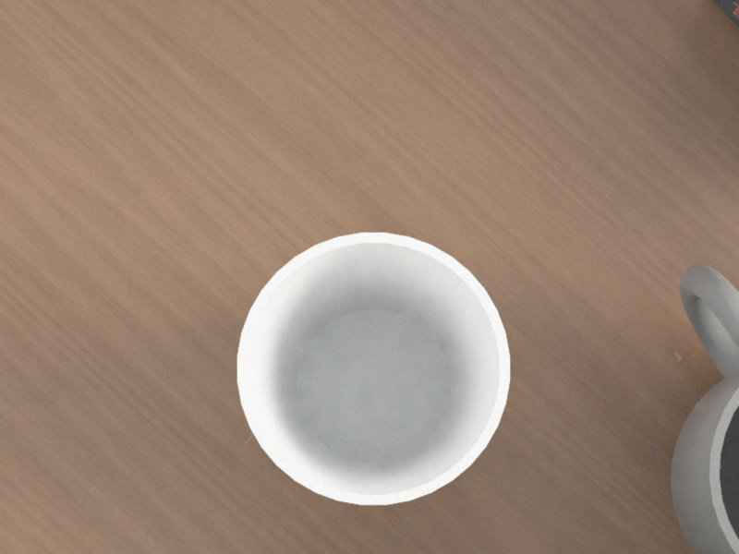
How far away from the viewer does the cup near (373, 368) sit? 38.2 in
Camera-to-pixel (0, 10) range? 38.7 in
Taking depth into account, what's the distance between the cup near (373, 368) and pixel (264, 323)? 3.8 in
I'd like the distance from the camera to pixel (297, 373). 38.1 in
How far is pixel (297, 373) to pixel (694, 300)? 5.4 in
